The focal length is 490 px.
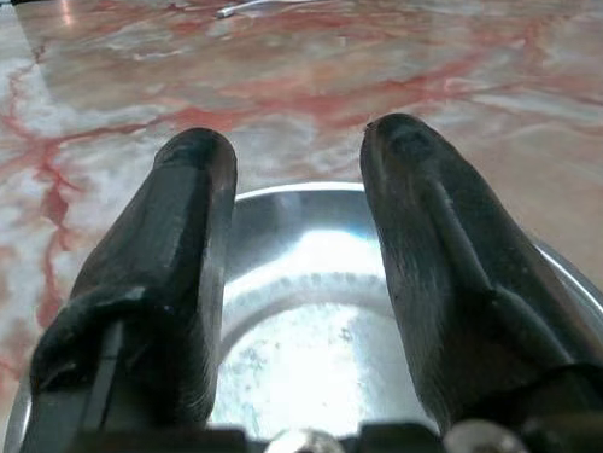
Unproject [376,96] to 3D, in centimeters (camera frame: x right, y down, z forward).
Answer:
(6.0, -10.5, 38.7)

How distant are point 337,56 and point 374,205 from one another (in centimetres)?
41.5

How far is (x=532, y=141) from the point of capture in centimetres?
31.7

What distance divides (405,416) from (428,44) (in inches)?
16.85

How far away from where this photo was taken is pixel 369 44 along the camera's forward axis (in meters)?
0.507

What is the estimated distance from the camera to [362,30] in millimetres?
551

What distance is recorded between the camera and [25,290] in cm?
22.5

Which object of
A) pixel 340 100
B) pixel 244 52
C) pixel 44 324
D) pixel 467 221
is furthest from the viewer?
pixel 244 52

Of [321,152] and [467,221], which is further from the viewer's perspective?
[321,152]

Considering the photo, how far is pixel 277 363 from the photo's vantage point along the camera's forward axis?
18.1cm

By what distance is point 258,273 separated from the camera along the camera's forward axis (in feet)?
0.738

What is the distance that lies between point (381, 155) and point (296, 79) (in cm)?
36.0

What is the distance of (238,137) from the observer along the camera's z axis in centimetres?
33.6

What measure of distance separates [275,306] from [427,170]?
13.6cm

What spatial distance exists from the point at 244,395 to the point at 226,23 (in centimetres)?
55.6

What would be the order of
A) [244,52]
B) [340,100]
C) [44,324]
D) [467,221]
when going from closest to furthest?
[467,221] < [44,324] < [340,100] < [244,52]

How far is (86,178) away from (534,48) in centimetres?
42.9

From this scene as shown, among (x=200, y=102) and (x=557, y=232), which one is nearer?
(x=557, y=232)

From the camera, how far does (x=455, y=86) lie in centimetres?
40.0

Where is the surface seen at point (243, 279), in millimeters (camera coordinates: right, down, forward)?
(-27, 24, 220)

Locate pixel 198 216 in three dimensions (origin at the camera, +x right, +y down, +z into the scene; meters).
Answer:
(-0.014, -0.001, 0.068)

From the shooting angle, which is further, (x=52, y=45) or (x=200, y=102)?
(x=52, y=45)

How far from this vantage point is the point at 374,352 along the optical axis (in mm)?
182
